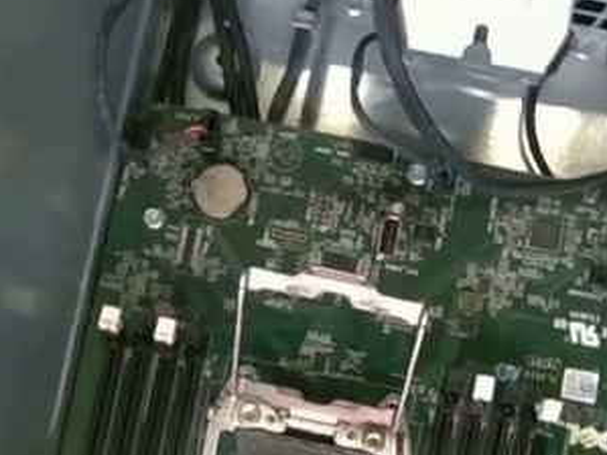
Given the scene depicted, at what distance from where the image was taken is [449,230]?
30.1cm

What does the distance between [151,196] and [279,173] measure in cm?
4.9

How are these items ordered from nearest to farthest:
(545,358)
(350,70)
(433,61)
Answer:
(433,61) < (545,358) < (350,70)

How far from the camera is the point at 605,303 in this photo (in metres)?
0.293

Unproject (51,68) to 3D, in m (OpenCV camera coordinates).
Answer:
(-0.073, -0.046, 0.242)

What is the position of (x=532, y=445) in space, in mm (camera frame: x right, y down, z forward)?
(82, 78, 281)

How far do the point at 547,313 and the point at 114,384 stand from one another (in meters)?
0.163

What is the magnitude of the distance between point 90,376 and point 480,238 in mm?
155

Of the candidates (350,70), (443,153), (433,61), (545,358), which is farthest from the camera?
(350,70)

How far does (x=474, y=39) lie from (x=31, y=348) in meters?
0.169

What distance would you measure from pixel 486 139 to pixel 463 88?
0.074ft

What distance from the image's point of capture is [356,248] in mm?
302

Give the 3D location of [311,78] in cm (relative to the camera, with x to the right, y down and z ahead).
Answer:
(0.4, -6.0, 32.7)

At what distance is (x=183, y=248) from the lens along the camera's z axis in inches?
12.10

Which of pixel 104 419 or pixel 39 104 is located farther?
pixel 104 419

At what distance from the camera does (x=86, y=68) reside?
269 mm

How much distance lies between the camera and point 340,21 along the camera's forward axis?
32.9 cm

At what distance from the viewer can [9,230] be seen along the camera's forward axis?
23.4 centimetres

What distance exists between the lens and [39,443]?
11.22 inches

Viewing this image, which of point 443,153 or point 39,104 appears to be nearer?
point 39,104

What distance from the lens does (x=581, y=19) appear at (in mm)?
306

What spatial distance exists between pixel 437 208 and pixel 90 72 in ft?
0.433

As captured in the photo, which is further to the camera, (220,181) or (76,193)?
(220,181)
